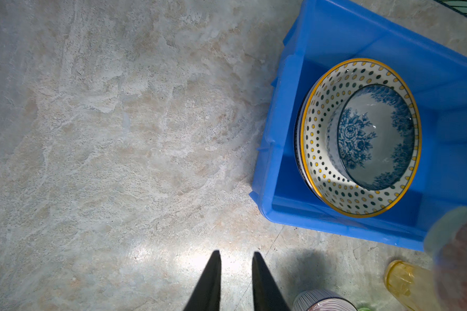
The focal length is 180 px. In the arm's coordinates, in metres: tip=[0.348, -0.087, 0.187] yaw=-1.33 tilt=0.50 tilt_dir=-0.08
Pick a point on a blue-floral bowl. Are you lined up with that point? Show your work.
Blue-floral bowl: at (375, 138)
Going straight down, the gripper lands at: (214, 194)
Error right in the picture ~ 0.224 m
Error up in the picture ~ 0.076 m
Picture right, in the arm's axes = (cos(yaw), sin(yaw)) = (cos(-1.33), sin(-1.33)) = (0.238, -0.971)
Picture up, in the arm's axes = (-sin(yaw), cos(yaw)) = (0.971, 0.238)
Move = error right * picture right + error up * picture up = 0.224 * (0.238, -0.971) + 0.076 * (0.971, 0.238) = (0.127, -0.199) m
New position = tip + move = (0.348, -0.087) + (0.127, -0.199) = (0.475, -0.286) m
Length of the move = sqrt(0.127**2 + (-0.199)**2) = 0.236 m
Lined up (within 0.02 m)? 0.236 >= 0.02, so no
